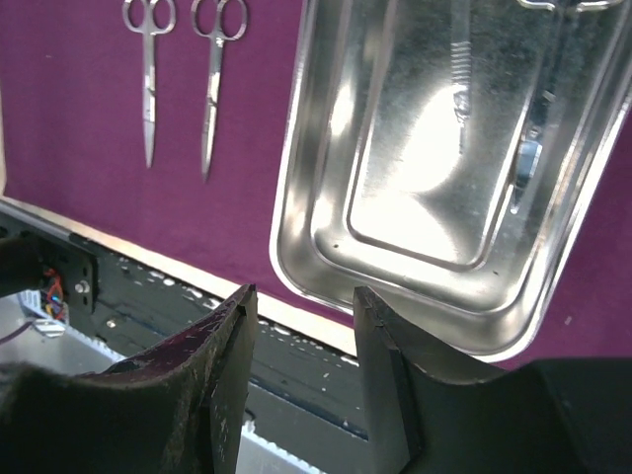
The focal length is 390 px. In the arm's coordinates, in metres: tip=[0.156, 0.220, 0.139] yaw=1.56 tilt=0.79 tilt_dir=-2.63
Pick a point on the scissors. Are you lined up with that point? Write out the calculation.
Scissors: pixel (148, 29)
Spot straight below the gripper: (392, 236)
Offset right in the image ≈ -0.204 m
Offset up in the image ≈ 0.151 m
Image right, in the arm's axes = (cos(yaw), sin(yaw)) = (cos(1.56), sin(1.56)) = (0.011, 1.000)
Image up, in the arm's axes = (-sin(yaw), cos(yaw)) = (-1.000, 0.011)
Move = offset right × image right + offset up × image up = -0.204 × (0.011, 1.000) + 0.151 × (-1.000, 0.011) = (-0.153, -0.202) m
Target = tip + move = (0.156, 0.220) + (-0.153, -0.202) = (0.003, 0.018) m
Length of the move = √((-0.153)² + (-0.202)²) = 0.253 m
Lined up (within 0.02 m)? 0.253 ≥ 0.02, so no
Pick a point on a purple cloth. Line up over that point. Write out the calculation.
Purple cloth: pixel (71, 59)
Spot straight below the gripper: (392, 236)
Offset right in the image ≈ -0.305 m
Offset up in the image ≈ 0.138 m
Image right, in the arm's axes = (cos(yaw), sin(yaw)) = (cos(1.56), sin(1.56)) = (0.011, 1.000)
Image up, in the arm's axes = (-sin(yaw), cos(yaw)) = (-1.000, 0.011)
Move = offset right × image right + offset up × image up = -0.305 × (0.011, 1.000) + 0.138 × (-1.000, 0.011) = (-0.141, -0.303) m
Target = tip + move = (0.156, 0.220) + (-0.141, -0.303) = (0.015, -0.083) m
Length of the move = √((-0.141)² + (-0.303)²) = 0.334 m
Lined up already (within 0.02 m)? 0.334 ≥ 0.02, so no
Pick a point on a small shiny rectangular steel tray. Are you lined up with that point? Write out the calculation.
Small shiny rectangular steel tray: pixel (455, 123)
Spot straight below the gripper: (392, 236)
Offset right in the image ≈ 0.035 m
Offset up in the image ≈ 0.071 m
Image right, in the arm's axes = (cos(yaw), sin(yaw)) = (cos(1.56), sin(1.56)) = (0.011, 1.000)
Image up, in the arm's axes = (-sin(yaw), cos(yaw)) = (-1.000, 0.011)
Move = offset right × image right + offset up × image up = 0.035 × (0.011, 1.000) + 0.071 × (-1.000, 0.011) = (-0.071, 0.036) m
Target = tip + move = (0.156, 0.220) + (-0.071, 0.036) = (0.085, 0.256) m
Length of the move = √((-0.071)² + 0.036²) = 0.080 m
Lined up (within 0.02 m)? 0.080 ≥ 0.02, so no
